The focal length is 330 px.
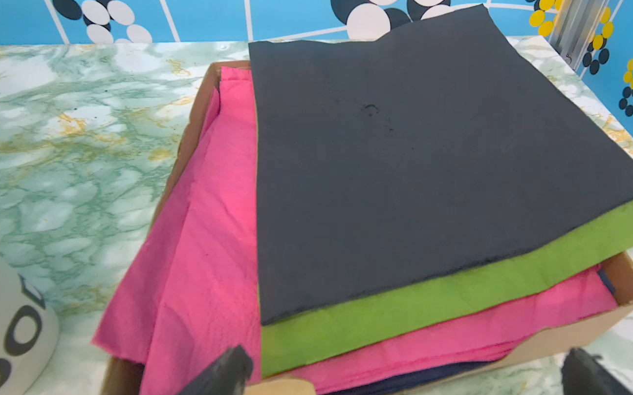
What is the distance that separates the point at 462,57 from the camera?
0.728ft

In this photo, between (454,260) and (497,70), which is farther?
(497,70)

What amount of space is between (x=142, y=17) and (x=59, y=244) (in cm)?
28.9

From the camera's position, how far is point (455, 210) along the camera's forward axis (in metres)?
0.160

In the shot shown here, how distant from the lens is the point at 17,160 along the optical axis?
304 mm

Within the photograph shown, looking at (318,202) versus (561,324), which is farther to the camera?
(318,202)

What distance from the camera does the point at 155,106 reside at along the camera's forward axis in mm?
333

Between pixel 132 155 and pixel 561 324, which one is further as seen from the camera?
pixel 132 155

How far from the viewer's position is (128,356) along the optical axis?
0.135 meters

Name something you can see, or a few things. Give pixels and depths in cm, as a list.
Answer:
- napkin box [631,295]: 11.8 cm

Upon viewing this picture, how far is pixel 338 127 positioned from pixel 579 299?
0.539ft

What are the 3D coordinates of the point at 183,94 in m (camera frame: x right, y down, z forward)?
(-0.117, -0.091, 0.340)

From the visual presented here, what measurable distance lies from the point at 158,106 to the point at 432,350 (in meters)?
0.303

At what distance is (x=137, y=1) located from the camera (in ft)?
1.374

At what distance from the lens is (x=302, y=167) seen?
0.198 meters

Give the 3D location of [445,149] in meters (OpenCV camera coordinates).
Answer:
(0.079, -0.027, 0.186)

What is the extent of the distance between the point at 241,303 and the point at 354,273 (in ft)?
0.159

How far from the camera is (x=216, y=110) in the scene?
0.801 ft
